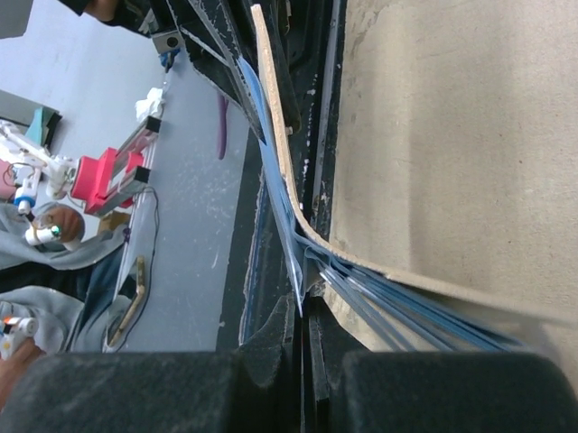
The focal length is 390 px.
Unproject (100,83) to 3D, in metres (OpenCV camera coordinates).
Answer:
(-1.206, -0.854, 2.575)

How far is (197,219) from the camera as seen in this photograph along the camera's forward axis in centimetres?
50.6

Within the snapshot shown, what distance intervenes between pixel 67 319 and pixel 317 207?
3.050 ft

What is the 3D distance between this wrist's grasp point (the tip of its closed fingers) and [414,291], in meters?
0.100

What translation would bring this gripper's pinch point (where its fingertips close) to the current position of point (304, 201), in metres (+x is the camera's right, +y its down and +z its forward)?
(0.008, -0.041, 0.184)

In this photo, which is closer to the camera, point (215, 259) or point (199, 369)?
point (199, 369)

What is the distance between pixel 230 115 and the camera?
1.635 ft

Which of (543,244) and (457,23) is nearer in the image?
(543,244)

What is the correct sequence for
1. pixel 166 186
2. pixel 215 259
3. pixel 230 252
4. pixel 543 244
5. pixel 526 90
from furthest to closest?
pixel 166 186, pixel 215 259, pixel 230 252, pixel 526 90, pixel 543 244

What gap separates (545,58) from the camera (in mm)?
188

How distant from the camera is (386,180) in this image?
25.9cm

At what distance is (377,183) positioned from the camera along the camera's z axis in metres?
0.266

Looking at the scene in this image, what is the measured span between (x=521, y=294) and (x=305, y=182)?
20.0cm

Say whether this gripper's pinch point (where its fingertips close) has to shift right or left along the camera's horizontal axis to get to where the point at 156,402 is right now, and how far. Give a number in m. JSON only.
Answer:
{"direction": "left", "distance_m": 0.016}

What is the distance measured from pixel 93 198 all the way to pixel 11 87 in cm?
192.7

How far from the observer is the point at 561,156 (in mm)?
171

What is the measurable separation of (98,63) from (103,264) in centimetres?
204.6

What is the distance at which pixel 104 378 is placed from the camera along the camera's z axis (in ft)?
0.109

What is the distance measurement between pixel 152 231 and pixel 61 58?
2.422 m

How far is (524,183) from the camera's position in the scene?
182 mm

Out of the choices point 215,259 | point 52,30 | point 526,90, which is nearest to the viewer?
point 526,90

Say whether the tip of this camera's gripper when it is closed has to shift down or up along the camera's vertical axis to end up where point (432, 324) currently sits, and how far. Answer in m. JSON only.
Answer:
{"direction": "down", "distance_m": 0.030}

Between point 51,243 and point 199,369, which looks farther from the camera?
point 51,243

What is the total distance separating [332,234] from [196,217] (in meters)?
0.262

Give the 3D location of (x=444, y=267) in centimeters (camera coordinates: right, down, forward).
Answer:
(8.4, 2.8, 20.7)

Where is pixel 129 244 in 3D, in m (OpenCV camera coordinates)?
(-0.300, 0.054, 0.754)

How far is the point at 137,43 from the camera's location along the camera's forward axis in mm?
2697
